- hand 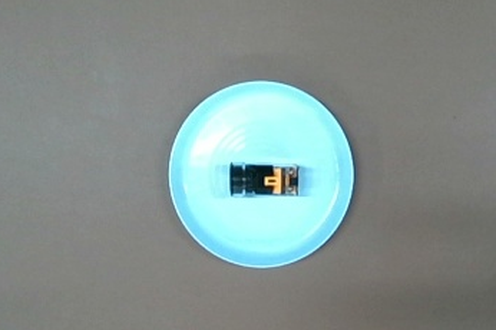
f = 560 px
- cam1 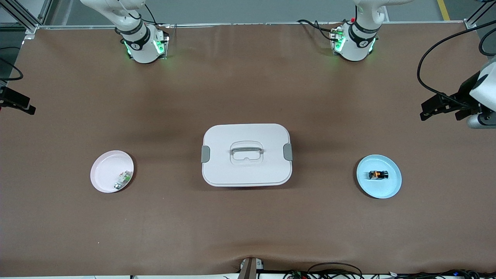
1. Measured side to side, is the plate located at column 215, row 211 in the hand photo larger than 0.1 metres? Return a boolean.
true
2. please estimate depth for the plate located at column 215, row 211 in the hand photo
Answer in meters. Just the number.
0.577
